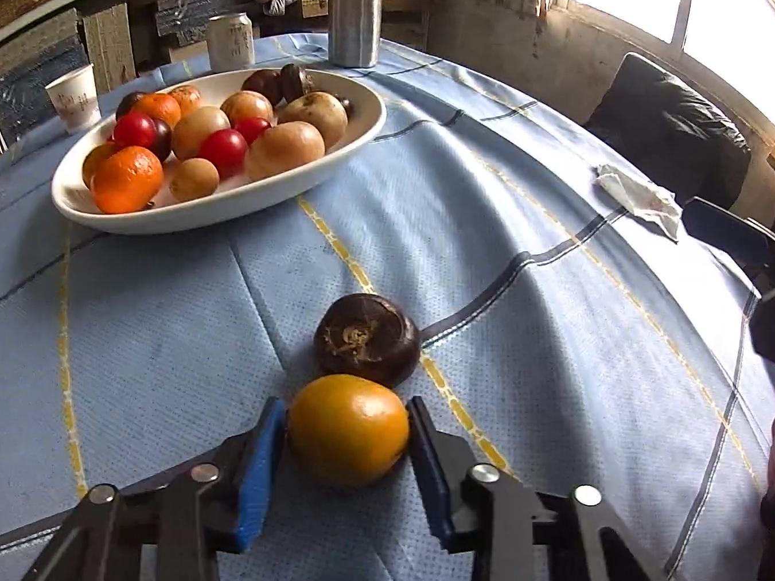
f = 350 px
If an object sitting exactly at the photo's centre swapped places with the paper cup, which way would that object move, left or right? left
Which side of the paper cup would I tap, right or left as seen in the image, to move it farther from the metal bottle near (353, 49)? right
If the only one of the orange fruit near (347, 424) and the paper cup left unmoved is the one nearest the lens, is the orange fruit near (347, 424) left unmoved? yes
If arms enter from the left and right edges of the photo and the nearer arm always does the grasp, should the right arm take the blue cloth near (60, 357)? no
Which border of the frame, left or right, lies nearest the blue cloth near (60, 357)? left
